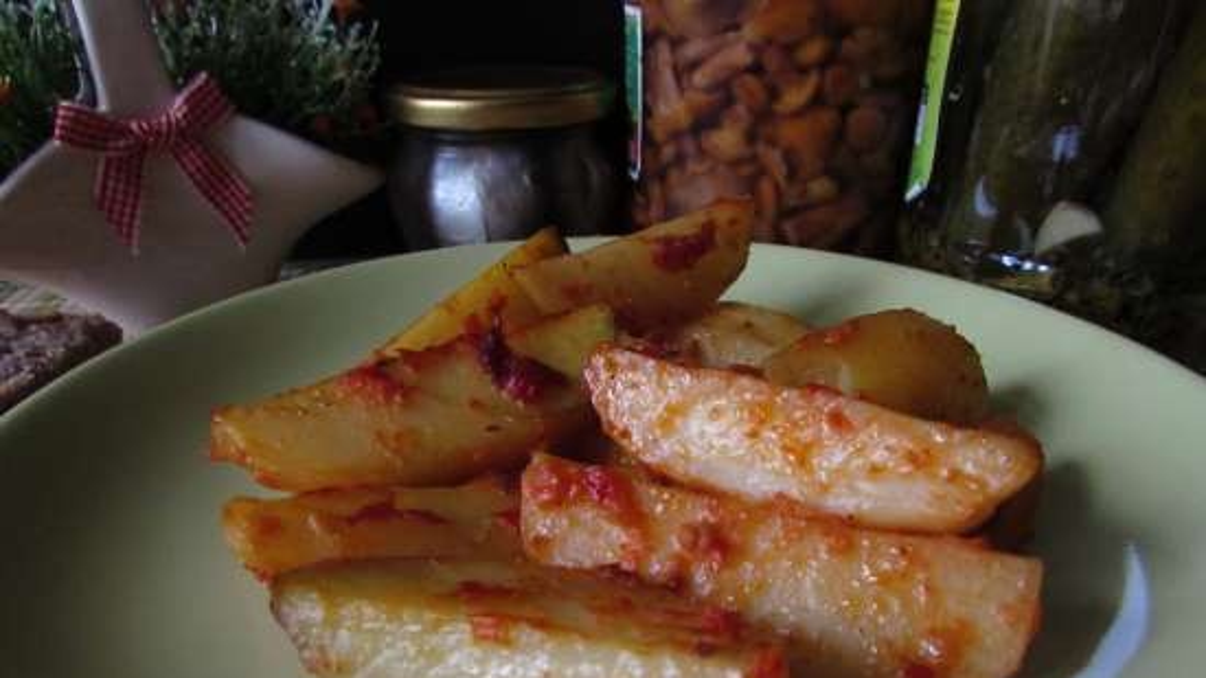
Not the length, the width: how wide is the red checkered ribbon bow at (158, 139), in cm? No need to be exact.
5 centimeters.
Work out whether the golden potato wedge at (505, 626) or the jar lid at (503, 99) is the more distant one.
The jar lid.
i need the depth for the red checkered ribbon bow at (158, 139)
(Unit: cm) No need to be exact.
39 centimeters.
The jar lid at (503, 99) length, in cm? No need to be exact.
6 centimeters.
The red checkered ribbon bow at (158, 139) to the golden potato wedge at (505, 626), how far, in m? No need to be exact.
0.22 meters.
